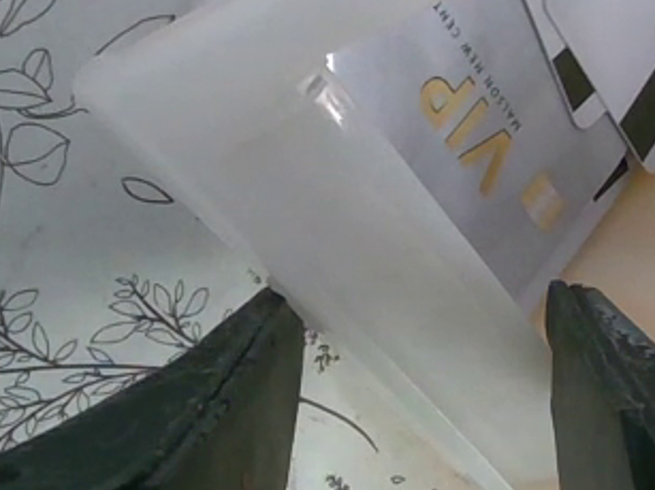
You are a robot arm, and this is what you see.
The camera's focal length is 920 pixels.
The spot at pixel (x=481, y=339) or the VIP card seen at (x=493, y=128), which one's closer?
the spot at pixel (x=481, y=339)
The spot at pixel (x=45, y=126) or the spot at pixel (x=551, y=199), which one's closer?
the spot at pixel (x=45, y=126)
The spot at pixel (x=419, y=109) or the spot at pixel (x=472, y=263), which one's closer?
the spot at pixel (x=472, y=263)
How much distance separates the camera from the spot at pixel (x=363, y=192)?
0.118 metres
depth from camera for the spot at pixel (x=316, y=188)
0.118 metres
